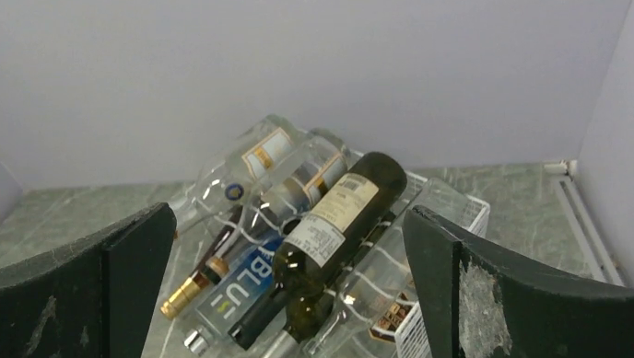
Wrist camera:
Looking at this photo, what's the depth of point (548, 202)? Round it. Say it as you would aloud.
sixty-five centimetres
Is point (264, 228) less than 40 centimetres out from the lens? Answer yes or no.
no
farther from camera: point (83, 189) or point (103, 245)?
point (83, 189)
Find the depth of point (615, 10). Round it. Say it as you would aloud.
fifty-three centimetres
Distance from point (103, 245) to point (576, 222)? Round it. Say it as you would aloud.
sixty-nine centimetres
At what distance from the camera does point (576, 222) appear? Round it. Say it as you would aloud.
sixty-two centimetres
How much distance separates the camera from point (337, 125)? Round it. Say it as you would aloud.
seventy-one centimetres
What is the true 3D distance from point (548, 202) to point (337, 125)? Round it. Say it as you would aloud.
thirty-six centimetres
